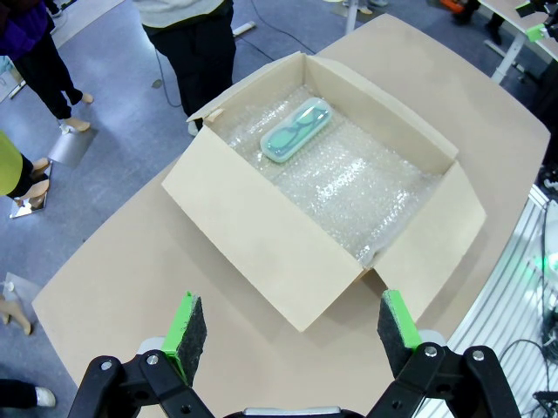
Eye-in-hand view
What depth would a depth sensor at the camera report for the surface at <23, 190>?
A) 1.4m
B) 0.8m
Answer:
A
Tell me if the surface at <80, 131> is nearer to the camera than 1m.
A) Yes
B) No
Answer:
B
Give me the range from the camera to the surface at <53, 236>.
A) 0.9m
B) 1.5m
Answer:
B
In terms of distance to the camera, which is greater: the surface at <188, 16> or the surface at <304, 120>?
A) the surface at <304, 120>
B) the surface at <188, 16>
Answer:
B
I'd like to know the distance between the surface at <55, 157> and the surface at <53, 236>.
A) 0.6m
B) 0.9m
C) 1.5m
Answer:
A
Can you tell how far the surface at <55, 157> is from the camera?
A) 3.4m
B) 1.2m
C) 2.4m
D) 1.7m
Answer:
D
How far into the scene is the surface at <71, 92>, counting from the camera?
A) 0.2m
B) 1.6m
C) 0.4m
D) 0.8m
Answer:
B
